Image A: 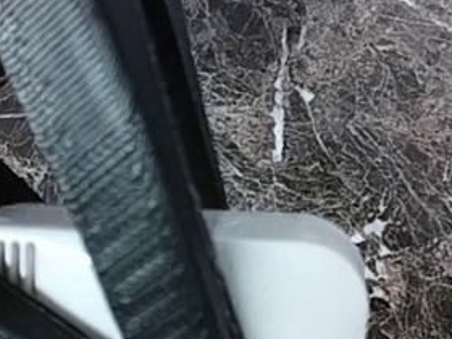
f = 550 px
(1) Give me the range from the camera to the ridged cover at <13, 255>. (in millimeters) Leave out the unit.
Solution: 60
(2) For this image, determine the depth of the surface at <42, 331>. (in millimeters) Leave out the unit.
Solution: 57
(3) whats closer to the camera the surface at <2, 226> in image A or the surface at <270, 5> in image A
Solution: surface at <2, 226> in image A
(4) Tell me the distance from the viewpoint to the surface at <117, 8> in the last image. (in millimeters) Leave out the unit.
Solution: 45
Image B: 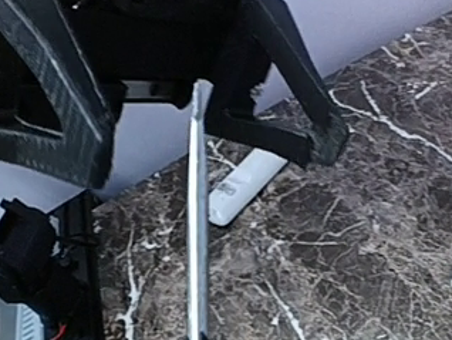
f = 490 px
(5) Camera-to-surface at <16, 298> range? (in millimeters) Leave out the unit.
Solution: 456
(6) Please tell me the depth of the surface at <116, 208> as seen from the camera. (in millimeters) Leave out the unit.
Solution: 643
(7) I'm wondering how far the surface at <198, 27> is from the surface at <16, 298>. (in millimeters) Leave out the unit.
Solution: 383
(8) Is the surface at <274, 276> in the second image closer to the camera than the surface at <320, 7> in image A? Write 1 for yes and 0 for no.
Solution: 0
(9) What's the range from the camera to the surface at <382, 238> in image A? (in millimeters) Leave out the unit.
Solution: 247
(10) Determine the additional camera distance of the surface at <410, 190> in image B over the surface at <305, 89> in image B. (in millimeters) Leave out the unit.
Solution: 289
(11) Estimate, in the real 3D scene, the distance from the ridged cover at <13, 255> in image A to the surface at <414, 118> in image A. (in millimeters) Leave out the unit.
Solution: 248
